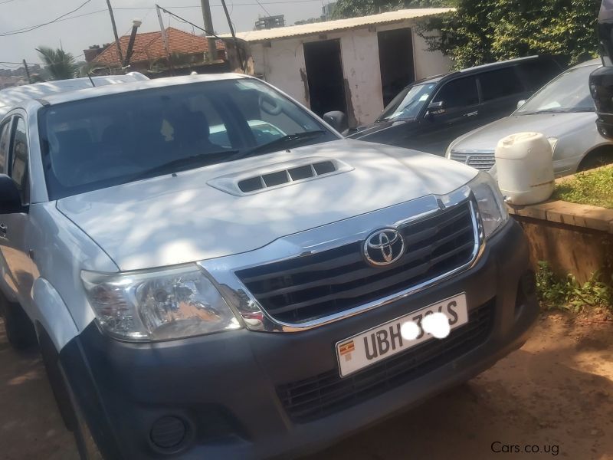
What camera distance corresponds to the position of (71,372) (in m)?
2.27

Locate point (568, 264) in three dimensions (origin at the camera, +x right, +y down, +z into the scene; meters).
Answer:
(1.71, 0.23, 4.12)

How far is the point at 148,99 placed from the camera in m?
3.70

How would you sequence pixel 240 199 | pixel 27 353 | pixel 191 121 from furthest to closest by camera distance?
pixel 27 353 > pixel 191 121 > pixel 240 199

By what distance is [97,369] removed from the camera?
215 centimetres

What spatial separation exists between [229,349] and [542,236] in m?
2.86

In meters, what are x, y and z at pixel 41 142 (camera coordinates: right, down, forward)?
(-1.40, -0.46, 3.35)

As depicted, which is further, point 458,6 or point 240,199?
point 458,6

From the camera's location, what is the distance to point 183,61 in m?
24.5

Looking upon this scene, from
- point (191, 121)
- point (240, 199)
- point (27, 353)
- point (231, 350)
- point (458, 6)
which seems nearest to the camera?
point (231, 350)

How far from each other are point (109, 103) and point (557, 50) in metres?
12.1

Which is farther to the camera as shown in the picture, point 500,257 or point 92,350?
point 500,257

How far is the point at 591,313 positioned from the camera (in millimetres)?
3939

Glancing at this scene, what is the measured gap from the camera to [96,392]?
2.14 metres

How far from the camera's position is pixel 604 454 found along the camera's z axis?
104 inches

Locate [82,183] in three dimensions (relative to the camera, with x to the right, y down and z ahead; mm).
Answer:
(-1116, -231, 3148)

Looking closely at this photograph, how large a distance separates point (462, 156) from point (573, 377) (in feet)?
12.5

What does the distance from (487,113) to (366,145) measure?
7052 millimetres

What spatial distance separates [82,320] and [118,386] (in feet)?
1.10

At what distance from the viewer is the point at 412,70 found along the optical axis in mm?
17516

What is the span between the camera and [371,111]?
17.3m

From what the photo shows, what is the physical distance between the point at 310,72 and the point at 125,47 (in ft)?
89.0

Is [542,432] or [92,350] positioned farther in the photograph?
[542,432]
